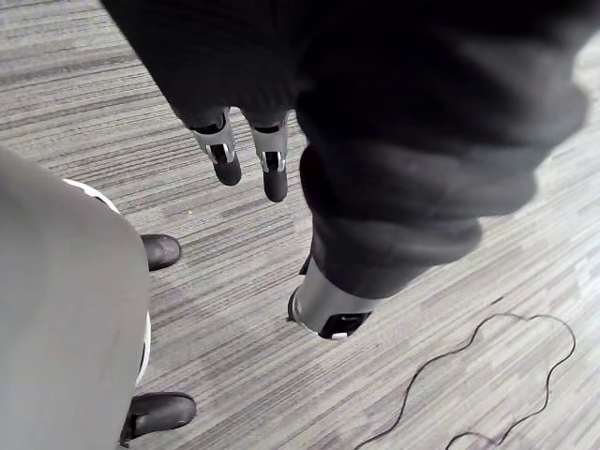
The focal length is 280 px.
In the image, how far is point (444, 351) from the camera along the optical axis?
0.798 m

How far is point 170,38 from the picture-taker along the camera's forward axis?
0.209 ft

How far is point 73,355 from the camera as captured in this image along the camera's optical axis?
140mm

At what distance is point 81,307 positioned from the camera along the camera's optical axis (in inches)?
5.80

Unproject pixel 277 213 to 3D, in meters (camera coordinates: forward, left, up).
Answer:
(0.601, 0.068, 0.045)

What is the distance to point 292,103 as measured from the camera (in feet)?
0.256

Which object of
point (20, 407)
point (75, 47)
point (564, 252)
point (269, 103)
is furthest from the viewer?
point (564, 252)

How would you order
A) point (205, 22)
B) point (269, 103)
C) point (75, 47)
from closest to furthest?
point (205, 22)
point (269, 103)
point (75, 47)

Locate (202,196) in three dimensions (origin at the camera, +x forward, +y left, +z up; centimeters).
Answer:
(54.8, 20.7, 7.4)

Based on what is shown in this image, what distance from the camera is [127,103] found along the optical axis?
500mm

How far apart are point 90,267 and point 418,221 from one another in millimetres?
176

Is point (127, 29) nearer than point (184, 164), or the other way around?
point (127, 29)

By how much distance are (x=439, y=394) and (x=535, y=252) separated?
56.8 centimetres

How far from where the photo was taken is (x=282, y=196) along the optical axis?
22.7cm

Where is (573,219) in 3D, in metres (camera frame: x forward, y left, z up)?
(1.028, -0.954, 0.053)

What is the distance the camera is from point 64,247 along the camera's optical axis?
0.474 feet

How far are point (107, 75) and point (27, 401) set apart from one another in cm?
55.7

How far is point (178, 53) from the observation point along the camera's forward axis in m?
0.069

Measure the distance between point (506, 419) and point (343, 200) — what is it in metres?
1.225

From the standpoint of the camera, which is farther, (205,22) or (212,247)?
(212,247)

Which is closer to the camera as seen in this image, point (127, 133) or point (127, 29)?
point (127, 29)

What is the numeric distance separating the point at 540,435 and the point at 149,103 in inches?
61.34
